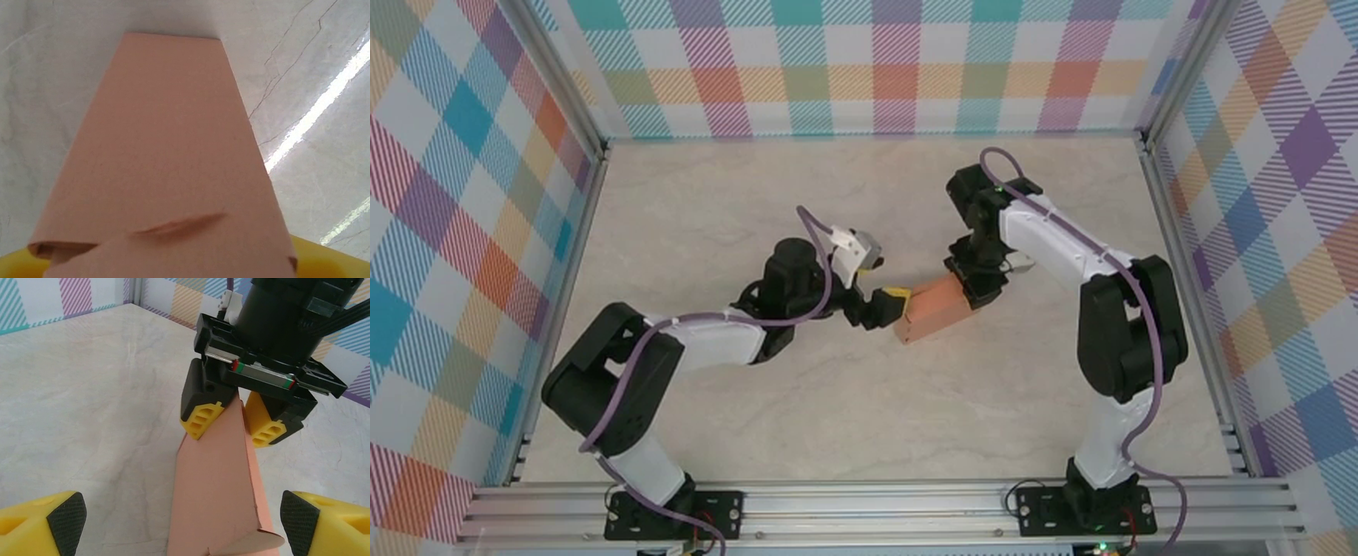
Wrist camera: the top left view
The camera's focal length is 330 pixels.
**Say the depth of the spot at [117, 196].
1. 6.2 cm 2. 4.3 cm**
1

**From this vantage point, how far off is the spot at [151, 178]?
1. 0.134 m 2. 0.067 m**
2

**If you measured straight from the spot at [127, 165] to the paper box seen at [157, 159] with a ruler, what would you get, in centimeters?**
0.7 cm

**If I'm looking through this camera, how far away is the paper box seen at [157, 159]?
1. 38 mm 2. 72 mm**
2

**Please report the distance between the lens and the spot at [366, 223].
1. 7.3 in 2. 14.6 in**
1

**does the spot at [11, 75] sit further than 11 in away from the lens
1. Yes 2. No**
2

